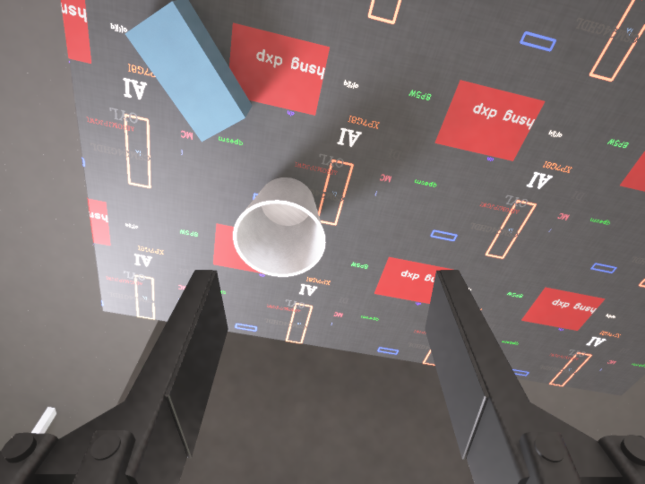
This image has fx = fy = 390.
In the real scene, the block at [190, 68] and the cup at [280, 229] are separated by 19.4 cm, point to point.
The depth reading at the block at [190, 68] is 33.4 cm.
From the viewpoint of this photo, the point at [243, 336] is 92.3 cm away.
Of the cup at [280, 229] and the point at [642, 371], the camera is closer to the cup at [280, 229].
